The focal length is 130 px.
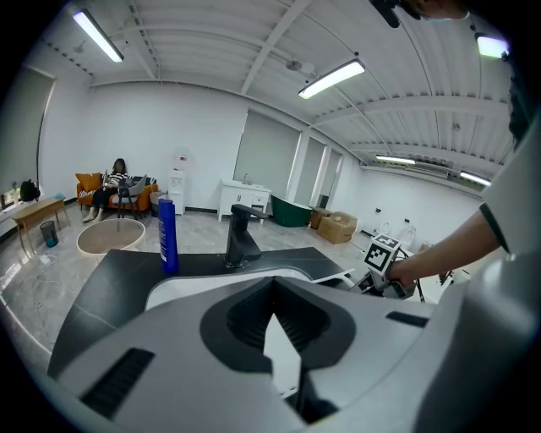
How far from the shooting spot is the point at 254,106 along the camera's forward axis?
230.1cm

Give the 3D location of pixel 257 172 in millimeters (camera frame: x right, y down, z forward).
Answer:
(-346, -1026, 2933)

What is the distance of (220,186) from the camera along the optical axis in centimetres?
262.5

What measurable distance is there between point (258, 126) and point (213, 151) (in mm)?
1164

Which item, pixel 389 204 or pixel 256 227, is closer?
pixel 256 227

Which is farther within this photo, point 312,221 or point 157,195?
point 312,221

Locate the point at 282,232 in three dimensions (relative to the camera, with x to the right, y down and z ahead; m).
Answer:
(0.225, 0.354, 2.624)

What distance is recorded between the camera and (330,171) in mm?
3902

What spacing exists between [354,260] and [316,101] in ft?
10.64

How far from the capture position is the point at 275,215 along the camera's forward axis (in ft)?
9.88

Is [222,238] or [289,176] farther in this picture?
[289,176]

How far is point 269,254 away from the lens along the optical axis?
1.470 feet

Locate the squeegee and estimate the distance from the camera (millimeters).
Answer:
(334,276), 390 millimeters

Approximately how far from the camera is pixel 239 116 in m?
2.27

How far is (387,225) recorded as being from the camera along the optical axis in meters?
3.32

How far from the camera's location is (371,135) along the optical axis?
2.48 m

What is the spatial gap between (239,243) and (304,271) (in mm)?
262

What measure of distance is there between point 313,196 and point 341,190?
1340 millimetres
